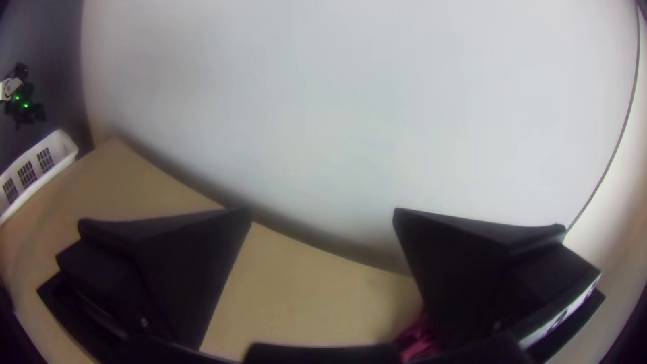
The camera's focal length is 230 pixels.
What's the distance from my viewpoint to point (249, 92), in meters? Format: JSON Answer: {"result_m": 0.47}
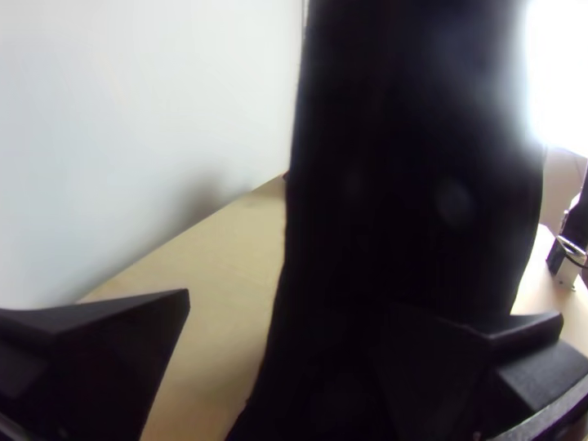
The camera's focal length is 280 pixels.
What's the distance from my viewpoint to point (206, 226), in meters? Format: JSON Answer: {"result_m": 0.44}
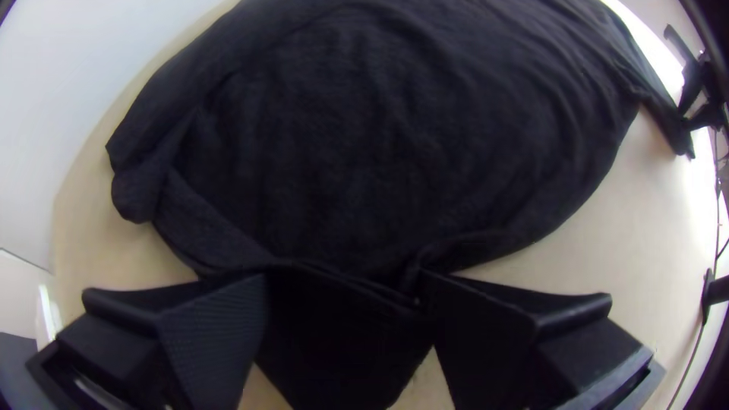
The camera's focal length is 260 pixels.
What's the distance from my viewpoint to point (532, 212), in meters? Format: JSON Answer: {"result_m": 0.10}
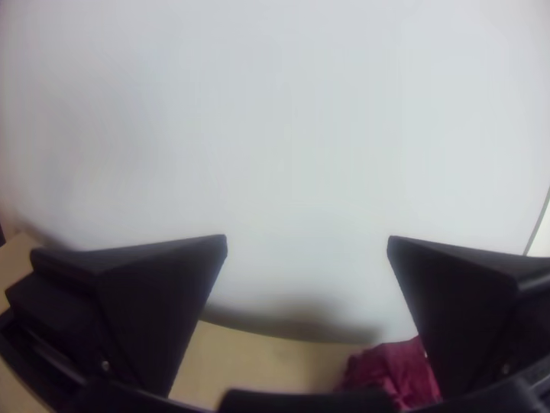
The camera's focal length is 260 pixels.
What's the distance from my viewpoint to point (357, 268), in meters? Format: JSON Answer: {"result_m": 0.53}
